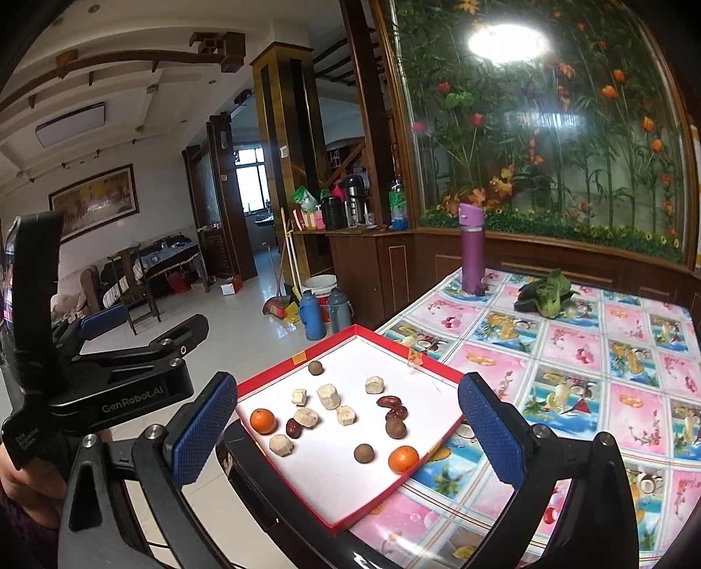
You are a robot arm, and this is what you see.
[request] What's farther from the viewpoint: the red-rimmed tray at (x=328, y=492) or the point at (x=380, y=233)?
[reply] the point at (x=380, y=233)
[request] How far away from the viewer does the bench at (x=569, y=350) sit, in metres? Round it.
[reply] 0.34 metres
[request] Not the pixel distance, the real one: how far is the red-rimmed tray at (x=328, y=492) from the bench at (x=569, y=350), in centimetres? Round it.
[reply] 44 centimetres
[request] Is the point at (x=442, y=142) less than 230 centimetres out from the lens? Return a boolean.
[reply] true
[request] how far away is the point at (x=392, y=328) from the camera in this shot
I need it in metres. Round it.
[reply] 0.50 metres
